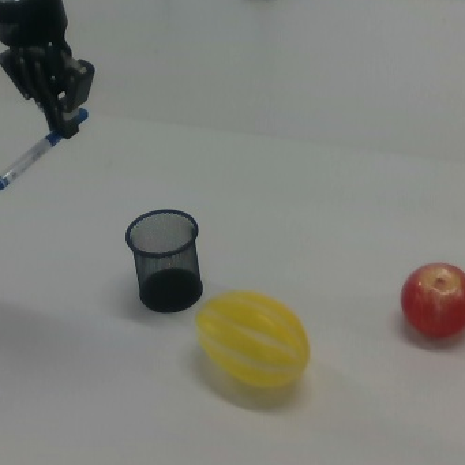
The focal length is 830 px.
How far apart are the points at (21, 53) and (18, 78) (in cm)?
4.0
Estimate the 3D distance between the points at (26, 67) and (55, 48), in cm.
5.2
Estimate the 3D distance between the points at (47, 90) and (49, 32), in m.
0.073
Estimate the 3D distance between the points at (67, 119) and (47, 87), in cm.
4.6
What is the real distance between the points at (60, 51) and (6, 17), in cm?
6.7
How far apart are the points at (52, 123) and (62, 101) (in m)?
0.045
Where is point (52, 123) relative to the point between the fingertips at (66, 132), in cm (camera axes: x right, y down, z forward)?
-1.5, -1.1, -0.8
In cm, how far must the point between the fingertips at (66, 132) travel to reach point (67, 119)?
3.5
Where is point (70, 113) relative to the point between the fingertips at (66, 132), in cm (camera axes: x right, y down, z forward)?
0.8, -2.0, -3.1
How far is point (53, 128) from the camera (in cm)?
93.8
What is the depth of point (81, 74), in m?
0.850
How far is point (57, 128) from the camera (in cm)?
94.2
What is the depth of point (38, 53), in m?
0.868
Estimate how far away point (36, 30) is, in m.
0.832
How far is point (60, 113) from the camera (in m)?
0.909
